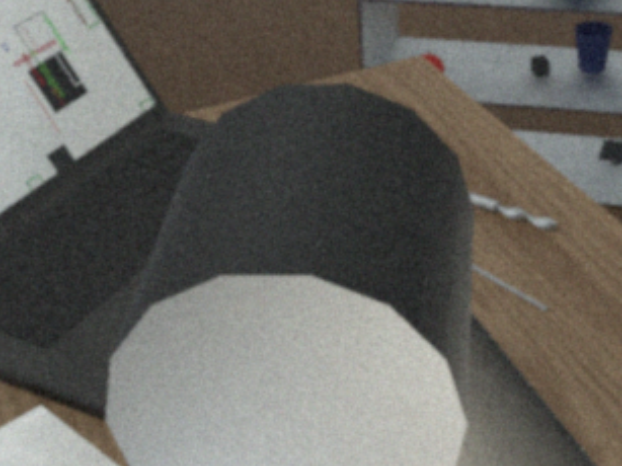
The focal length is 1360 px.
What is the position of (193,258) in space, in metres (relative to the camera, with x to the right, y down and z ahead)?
(-0.022, 0.005, 0.258)

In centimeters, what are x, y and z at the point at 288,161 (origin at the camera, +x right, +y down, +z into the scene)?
(-0.5, -1.5, 27.9)

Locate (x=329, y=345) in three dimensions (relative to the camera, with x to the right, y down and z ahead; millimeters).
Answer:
(3, 21, 251)

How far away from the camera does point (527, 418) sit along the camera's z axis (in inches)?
12.08

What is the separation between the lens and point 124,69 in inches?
42.87

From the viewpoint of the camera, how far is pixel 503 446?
299 mm

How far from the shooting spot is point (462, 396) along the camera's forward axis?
259mm

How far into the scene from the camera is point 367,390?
0.26 metres

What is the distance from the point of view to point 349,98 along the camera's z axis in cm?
30.1

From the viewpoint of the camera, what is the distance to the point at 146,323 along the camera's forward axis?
253 mm

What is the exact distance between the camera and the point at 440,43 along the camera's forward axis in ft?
9.48

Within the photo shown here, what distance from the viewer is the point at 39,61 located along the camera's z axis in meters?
1.03
